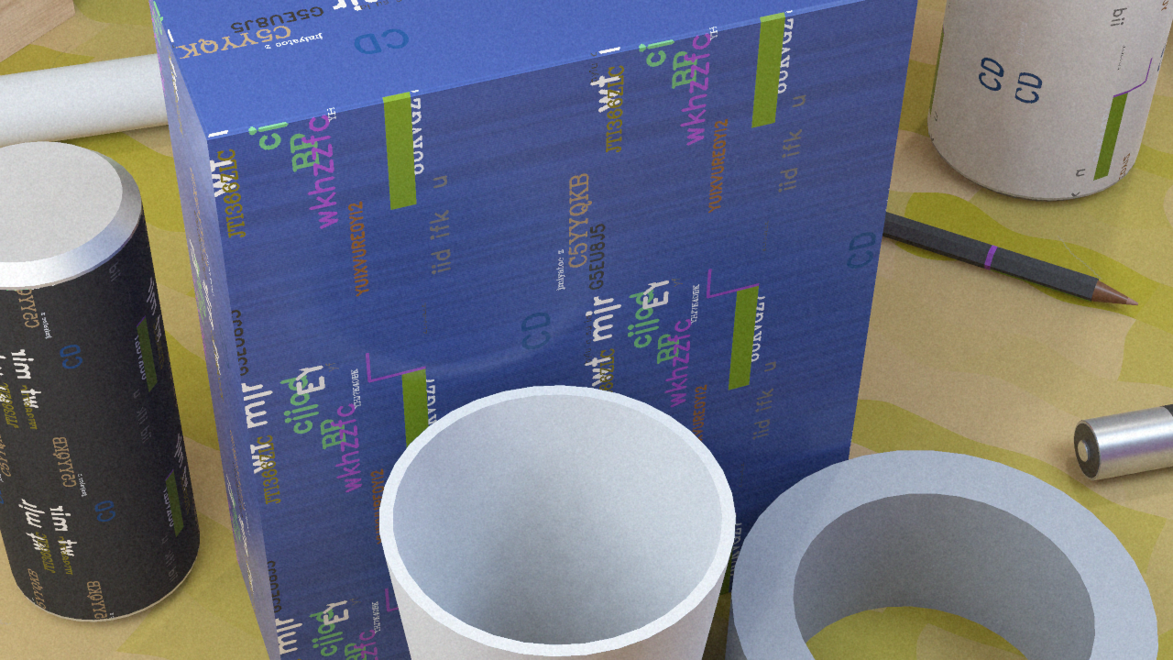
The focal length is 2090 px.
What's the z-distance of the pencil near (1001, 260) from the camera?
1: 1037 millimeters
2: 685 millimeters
2

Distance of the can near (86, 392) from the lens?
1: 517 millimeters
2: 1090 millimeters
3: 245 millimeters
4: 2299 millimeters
1

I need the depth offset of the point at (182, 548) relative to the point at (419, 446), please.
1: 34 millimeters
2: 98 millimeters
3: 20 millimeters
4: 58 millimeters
2

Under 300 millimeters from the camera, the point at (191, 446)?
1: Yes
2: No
2

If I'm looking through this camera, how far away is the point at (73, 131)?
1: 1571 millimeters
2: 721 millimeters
2

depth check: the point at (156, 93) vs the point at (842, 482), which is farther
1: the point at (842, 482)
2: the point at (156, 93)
2

